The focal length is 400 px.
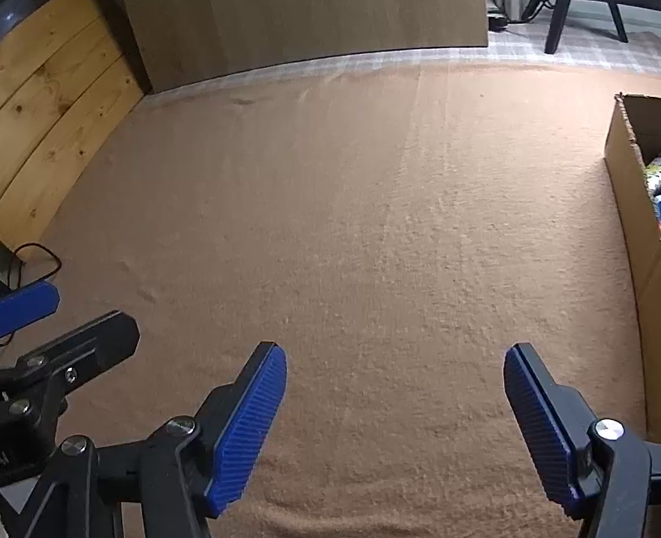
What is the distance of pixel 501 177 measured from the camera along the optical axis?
0.295 metres

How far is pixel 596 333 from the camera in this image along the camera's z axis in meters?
0.207

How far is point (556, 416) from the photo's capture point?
2.86 inches

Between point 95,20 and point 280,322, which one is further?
point 95,20

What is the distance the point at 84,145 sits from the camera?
532 millimetres

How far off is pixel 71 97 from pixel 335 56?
436mm

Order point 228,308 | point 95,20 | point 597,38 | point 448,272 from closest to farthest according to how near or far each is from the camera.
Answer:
1. point 448,272
2. point 228,308
3. point 597,38
4. point 95,20

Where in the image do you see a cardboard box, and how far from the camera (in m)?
[628, 211], 0.221 m

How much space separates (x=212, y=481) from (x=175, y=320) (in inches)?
10.50

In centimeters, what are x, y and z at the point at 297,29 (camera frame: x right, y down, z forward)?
(-5.7, -32.6, 47.5)

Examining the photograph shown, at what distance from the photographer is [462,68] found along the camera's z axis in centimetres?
39.2

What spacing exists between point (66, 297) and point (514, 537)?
46.5 centimetres

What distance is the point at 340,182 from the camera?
34.3 centimetres

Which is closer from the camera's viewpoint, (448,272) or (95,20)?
(448,272)

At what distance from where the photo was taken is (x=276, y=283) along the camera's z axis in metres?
0.303

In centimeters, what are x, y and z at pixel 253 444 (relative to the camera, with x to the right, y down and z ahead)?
(-2.0, 4.2, 8.8)

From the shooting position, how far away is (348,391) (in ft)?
0.789

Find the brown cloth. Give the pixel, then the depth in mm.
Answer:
[391,218], 304 mm

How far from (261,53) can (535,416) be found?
0.578m
